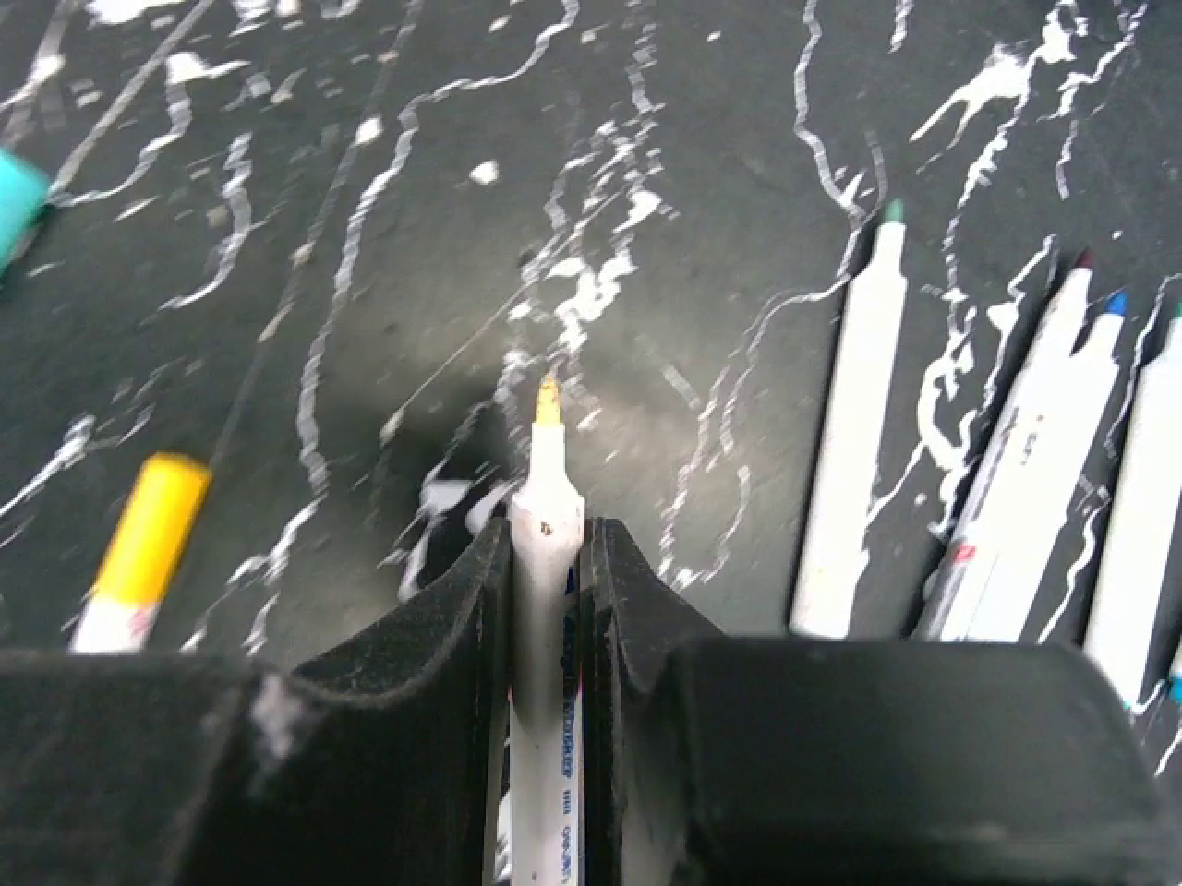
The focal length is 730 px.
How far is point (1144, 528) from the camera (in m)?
0.18
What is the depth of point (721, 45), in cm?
17.0
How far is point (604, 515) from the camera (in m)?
0.17
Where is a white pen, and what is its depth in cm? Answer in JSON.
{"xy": [1077, 401], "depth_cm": 18.0}
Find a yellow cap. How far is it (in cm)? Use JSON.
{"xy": [157, 517], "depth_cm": 15.0}
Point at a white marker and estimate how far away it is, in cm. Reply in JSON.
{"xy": [859, 388], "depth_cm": 17.2}
